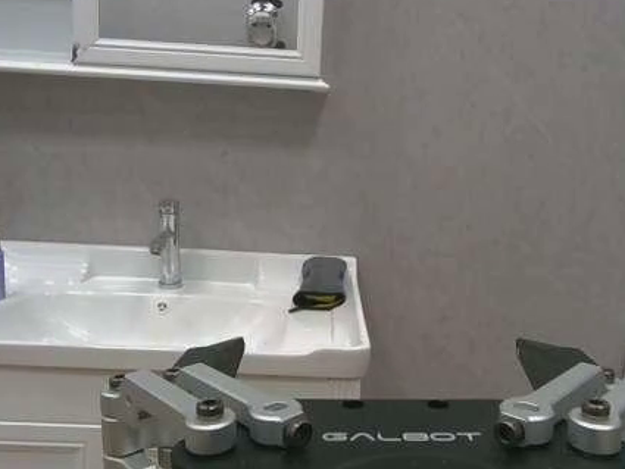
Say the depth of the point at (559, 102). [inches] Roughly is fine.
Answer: 46 in
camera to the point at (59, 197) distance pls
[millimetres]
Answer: 1249 mm
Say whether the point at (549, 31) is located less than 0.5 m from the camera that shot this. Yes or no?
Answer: No
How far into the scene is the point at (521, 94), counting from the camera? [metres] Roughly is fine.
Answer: 1.16 m
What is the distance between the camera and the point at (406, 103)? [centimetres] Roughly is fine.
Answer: 117 cm
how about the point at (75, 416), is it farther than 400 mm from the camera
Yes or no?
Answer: Yes
